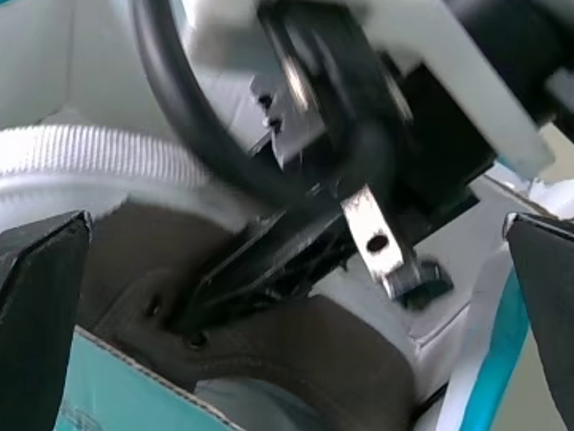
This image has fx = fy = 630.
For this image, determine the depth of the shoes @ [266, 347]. About 0.201 m.
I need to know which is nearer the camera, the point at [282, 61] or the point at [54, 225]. The point at [54, 225].
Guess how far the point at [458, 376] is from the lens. About 0.174 m.
